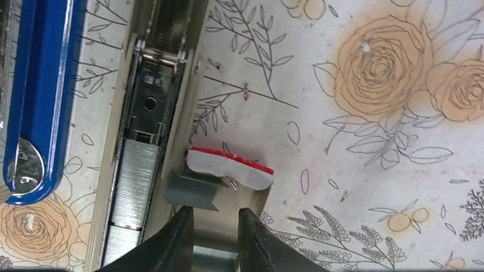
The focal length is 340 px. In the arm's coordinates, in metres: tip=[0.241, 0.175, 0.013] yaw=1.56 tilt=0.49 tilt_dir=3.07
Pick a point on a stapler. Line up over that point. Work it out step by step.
Stapler: pixel (21, 13)
Spot straight below the gripper: (215, 208)
Offset right in the image ≈ -0.060 m
Offset up in the image ≈ 0.081 m
Image right, in the arm's axes = (cos(yaw), sin(yaw)) = (cos(1.56), sin(1.56)) = (0.011, 1.000)
Image up, in the arm's axes = (-sin(yaw), cos(yaw)) = (-1.000, 0.011)
Move = offset right * image right + offset up * image up = -0.060 * (0.011, 1.000) + 0.081 * (-1.000, 0.011) = (-0.082, -0.059) m
New position = tip + move = (0.241, 0.175) + (-0.082, -0.059) = (0.159, 0.116) m
Distance to move = sqrt((-0.082)^2 + (-0.059)^2) = 0.101 m
Already lined up (within 0.02 m)? 0.101 >= 0.02, so no
